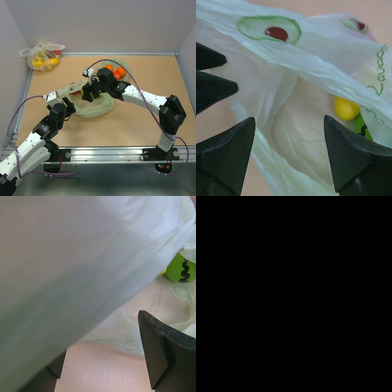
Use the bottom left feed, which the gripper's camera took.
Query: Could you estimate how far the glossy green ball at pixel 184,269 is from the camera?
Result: 26.8 cm
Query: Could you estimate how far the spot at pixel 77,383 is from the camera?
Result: 24.2 cm
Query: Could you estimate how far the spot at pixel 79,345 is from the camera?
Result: 25.3 cm
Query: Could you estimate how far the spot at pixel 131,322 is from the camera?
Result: 27.3 cm
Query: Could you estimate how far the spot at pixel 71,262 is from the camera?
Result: 24.9 cm
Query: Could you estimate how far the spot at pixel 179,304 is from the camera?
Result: 31.4 cm
